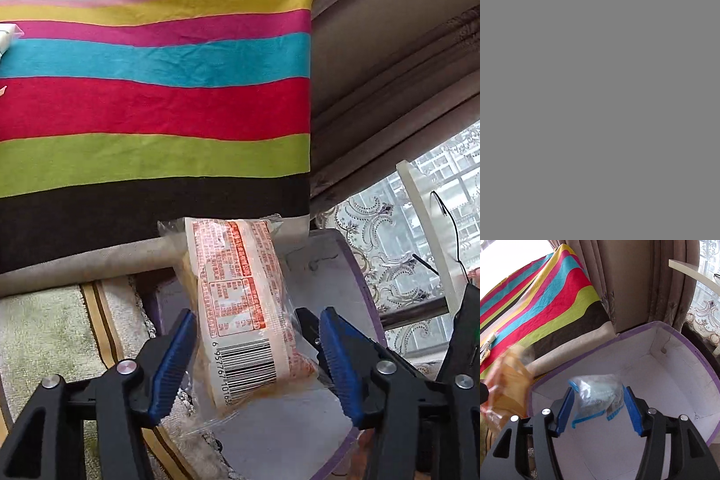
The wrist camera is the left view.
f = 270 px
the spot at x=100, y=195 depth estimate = 0.159 m.
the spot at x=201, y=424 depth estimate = 0.133 m.
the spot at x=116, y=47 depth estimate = 0.209 m.
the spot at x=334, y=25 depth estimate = 0.436 m.
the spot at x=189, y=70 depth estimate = 0.250 m.
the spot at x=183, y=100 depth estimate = 0.239 m.
